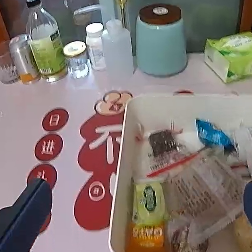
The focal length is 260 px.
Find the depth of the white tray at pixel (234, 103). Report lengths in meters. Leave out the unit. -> 0.375
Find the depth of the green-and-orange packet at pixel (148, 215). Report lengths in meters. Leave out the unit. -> 0.300
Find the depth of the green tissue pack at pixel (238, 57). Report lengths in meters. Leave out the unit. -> 0.486
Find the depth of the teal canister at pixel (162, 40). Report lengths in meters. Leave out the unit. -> 0.481
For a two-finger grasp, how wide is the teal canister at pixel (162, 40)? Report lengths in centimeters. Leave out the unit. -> 10.8
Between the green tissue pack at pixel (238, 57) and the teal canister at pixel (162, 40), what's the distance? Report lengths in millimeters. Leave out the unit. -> 158
